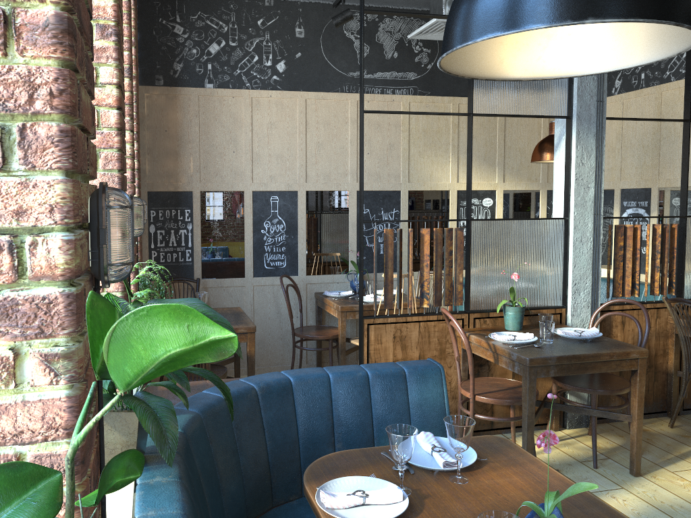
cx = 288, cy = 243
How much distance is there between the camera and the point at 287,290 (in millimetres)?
5001

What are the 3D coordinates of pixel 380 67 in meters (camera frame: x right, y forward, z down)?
(0.83, 5.44, -1.61)

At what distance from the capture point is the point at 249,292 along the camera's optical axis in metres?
5.28

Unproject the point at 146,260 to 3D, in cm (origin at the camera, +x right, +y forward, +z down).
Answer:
(-122, 506, 14)

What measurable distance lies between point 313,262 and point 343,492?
12.0 ft

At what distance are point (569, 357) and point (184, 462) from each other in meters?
2.28

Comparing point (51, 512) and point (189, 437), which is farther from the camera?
point (189, 437)

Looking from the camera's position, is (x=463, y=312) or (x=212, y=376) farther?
(x=463, y=312)

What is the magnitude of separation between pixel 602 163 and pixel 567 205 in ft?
1.17

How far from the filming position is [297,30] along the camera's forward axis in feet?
17.2

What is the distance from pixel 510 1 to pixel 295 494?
1952 mm

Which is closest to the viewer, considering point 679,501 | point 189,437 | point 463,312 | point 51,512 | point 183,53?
point 51,512

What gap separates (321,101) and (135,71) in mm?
1779

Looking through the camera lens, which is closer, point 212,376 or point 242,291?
point 212,376

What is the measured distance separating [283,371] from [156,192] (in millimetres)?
2916

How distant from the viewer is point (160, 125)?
5.03 m

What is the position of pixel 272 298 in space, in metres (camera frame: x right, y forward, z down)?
(-0.14, 5.34, 0.49)

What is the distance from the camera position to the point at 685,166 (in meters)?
4.14

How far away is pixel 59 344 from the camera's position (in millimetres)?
721

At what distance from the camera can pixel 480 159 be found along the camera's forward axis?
5.71 m

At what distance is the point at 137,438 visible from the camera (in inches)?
63.0

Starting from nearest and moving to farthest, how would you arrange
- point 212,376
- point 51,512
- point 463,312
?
point 51,512 < point 212,376 < point 463,312

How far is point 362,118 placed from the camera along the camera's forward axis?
357 centimetres
